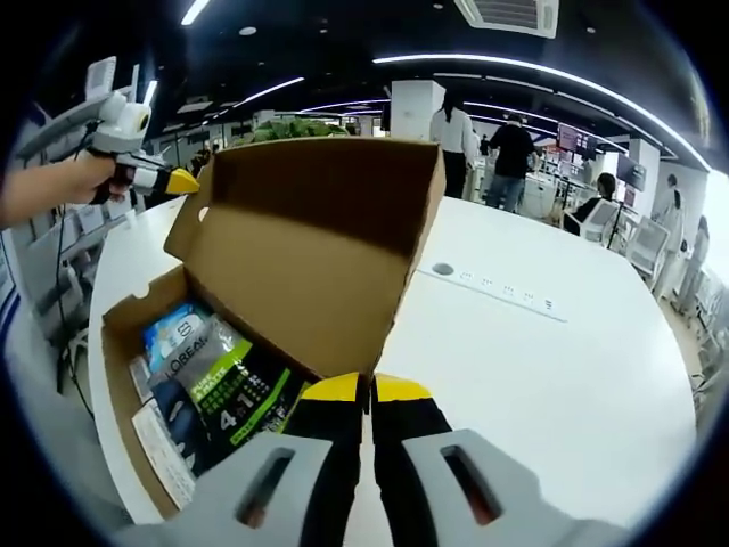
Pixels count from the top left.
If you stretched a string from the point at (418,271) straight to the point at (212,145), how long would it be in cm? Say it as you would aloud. six hundred seventy-seven centimetres
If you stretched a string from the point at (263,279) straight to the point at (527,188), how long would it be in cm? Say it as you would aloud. two hundred ninety-three centimetres
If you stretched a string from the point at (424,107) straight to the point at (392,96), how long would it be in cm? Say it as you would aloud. eighty-one centimetres
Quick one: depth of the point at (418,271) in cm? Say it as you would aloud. forty-two centimetres
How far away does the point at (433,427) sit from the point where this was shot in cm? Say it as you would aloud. six centimetres
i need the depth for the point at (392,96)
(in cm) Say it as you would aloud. four hundred forty-seven centimetres
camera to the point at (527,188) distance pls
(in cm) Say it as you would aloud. two hundred seventeen centimetres
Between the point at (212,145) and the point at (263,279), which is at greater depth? the point at (212,145)
